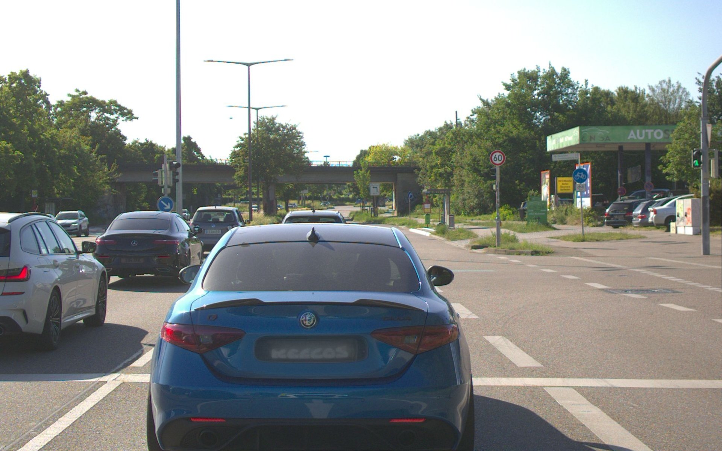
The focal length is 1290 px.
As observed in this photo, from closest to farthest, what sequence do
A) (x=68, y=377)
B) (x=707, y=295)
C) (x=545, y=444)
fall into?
(x=545, y=444)
(x=68, y=377)
(x=707, y=295)

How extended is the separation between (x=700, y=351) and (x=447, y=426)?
317 inches

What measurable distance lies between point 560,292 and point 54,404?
14.7 m

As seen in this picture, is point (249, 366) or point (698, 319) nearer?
point (249, 366)

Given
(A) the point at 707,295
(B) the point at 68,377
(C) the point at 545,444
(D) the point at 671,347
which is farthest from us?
(A) the point at 707,295

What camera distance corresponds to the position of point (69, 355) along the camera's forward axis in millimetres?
13095

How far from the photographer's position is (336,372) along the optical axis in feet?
21.4

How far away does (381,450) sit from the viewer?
6.46 metres

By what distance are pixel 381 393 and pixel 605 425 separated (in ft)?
10.6

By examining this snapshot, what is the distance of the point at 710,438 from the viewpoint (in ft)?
28.5

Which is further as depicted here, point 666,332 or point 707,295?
point 707,295

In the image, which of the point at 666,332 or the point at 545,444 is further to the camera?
the point at 666,332

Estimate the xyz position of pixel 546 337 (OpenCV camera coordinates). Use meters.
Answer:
(2.22, 1.37, 15.22)

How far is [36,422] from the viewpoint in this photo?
899cm

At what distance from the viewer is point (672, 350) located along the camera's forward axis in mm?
14017

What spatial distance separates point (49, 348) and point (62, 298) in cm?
78

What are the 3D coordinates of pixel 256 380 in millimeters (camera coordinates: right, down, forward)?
(-512, 795, 6470)

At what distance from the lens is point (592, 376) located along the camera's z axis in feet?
38.7

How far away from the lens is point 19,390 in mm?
10530

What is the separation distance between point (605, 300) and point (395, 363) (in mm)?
15200

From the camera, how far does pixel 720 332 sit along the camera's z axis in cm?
1598

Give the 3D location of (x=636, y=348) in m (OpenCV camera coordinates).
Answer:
(3.07, 1.41, 14.22)

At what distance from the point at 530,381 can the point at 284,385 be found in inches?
215
